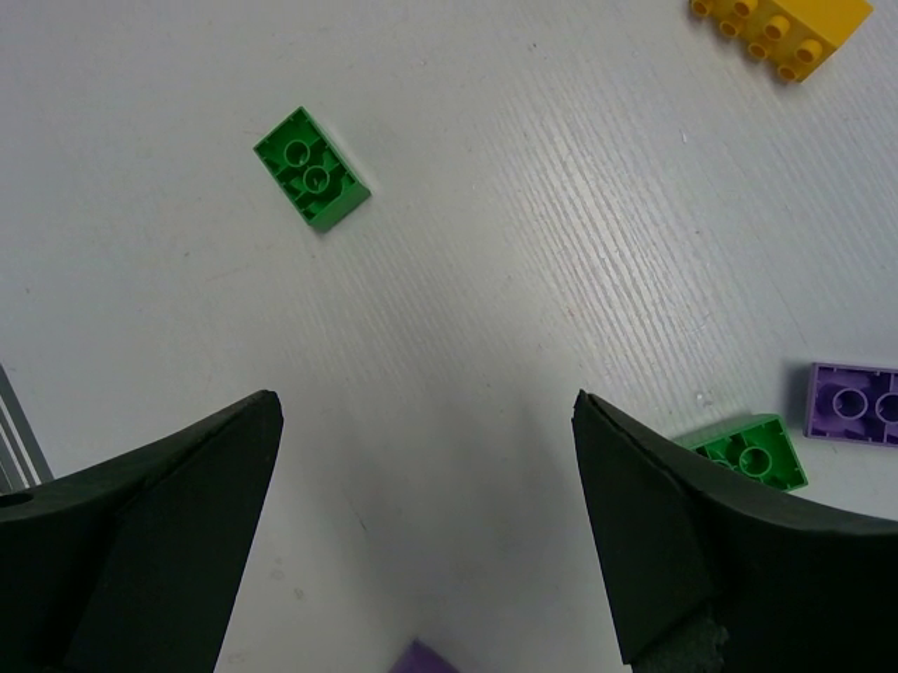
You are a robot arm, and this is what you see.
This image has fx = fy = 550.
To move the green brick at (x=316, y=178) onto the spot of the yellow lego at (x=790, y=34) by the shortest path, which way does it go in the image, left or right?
right
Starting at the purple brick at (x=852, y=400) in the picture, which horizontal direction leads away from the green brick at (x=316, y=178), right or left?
right
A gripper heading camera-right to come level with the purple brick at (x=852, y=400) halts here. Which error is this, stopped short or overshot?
stopped short
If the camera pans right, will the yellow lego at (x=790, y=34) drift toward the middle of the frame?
yes
